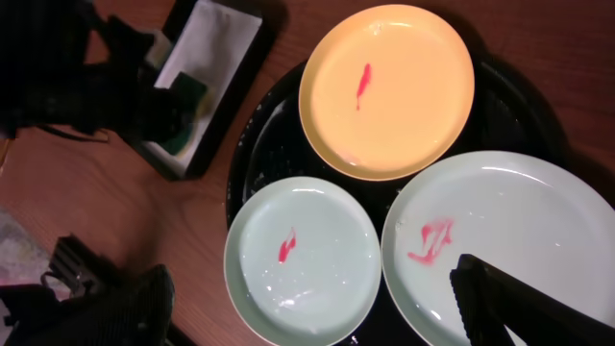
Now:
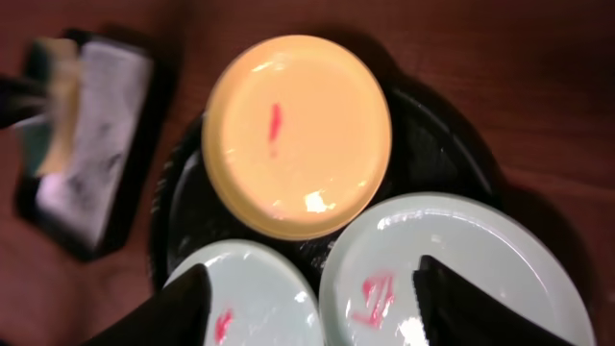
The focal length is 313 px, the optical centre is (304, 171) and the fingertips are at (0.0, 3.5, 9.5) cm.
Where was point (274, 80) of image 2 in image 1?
[370, 43]
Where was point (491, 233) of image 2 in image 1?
[556, 190]
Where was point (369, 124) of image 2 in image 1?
[453, 89]
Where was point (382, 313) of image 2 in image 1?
[438, 254]
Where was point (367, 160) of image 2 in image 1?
[444, 121]
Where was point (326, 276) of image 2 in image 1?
[390, 215]
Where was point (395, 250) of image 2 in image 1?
[459, 200]
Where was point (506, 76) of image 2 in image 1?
[589, 62]
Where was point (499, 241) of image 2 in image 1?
[564, 199]
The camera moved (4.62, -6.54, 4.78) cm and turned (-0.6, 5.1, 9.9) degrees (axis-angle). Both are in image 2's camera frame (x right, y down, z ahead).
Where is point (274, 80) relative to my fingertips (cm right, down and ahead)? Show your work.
Same point in image 1: (370, 43)
Lens distortion: small
Without the rotation = (370, 43) rotated by (0.6, -5.1, -9.9) degrees = (319, 34)
Shift in y = 34 - 80 = -46 px
Pixels from centre = 34 - 171 = -137 px
Depth = (focal length * move down - pixels from centre * move ahead) / shift = (313 * (-6.54) - (-137) * 4.78) / (-46) = (-2047.02 - (-654.86)) / (-46) = -1392.16 / (-46) = 30.3 cm
Right of the camera = (x - centre x) * depth / focal length = (274 - 304) * 30.3 / 313 = -2.9 cm
Down from the camera = (y - centre y) * depth / focal length = (80 - 171) * 30.3 / 313 = -8.8 cm
Offset = (right, down, depth) - fingertips = (-2.9, -8.8, 30.3) - (0.0, 3.5, 9.5) = (-2.9, -12.3, 20.8) cm
Would the fingertips close on that exact spot? no
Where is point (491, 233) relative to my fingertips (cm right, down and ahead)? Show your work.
Same point in image 1: (556, 190)
Lens distortion: small
Without the rotation = (556, 190) rotated by (0.6, -5.1, -9.9) degrees = (512, 147)
Shift in y = 147 - 233 = -86 px
Pixels from centre = 147 - 171 = -24 px
Depth = (focal length * move down - pixels from centre * move ahead) / shift = (313 * (-6.54) - (-24) * 4.78) / (-86) = (-2047.02 - (-114.72)) / (-86) = -1932.3 / (-86) = 22.5 cm
Right of the camera = (x - centre x) * depth / focal length = (491 - 304) * 22.5 / 313 = 13.4 cm
Down from the camera = (y - centre y) * depth / focal length = (233 - 171) * 22.5 / 313 = 4.5 cm
Offset = (right, down, depth) - fingertips = (13.4, 4.5, 22.5) - (0.0, 3.5, 9.5) = (13.4, 1.0, 13.0) cm
Would the fingertips close on that exact spot? no
